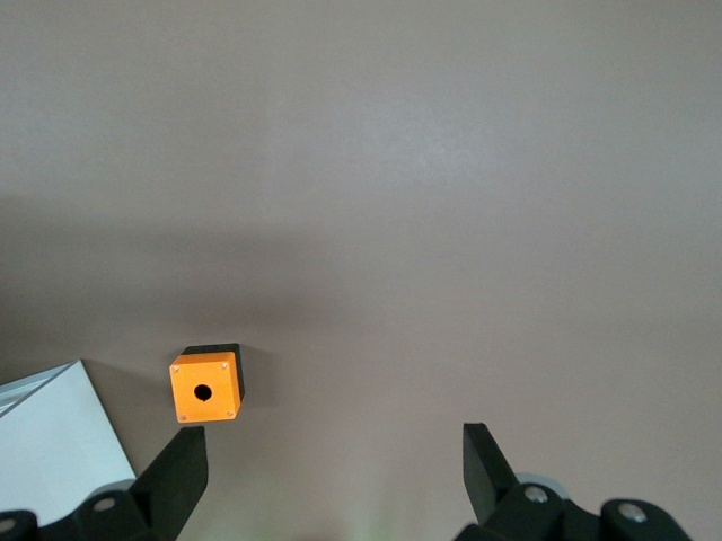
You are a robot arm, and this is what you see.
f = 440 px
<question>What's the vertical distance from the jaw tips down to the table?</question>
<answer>approximately 0.410m</answer>
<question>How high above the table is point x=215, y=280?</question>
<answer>approximately 0.000m</answer>
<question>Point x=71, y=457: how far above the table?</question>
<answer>approximately 0.097m</answer>
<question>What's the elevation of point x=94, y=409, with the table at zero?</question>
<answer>approximately 0.025m</answer>
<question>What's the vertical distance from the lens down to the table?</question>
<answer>approximately 0.558m</answer>
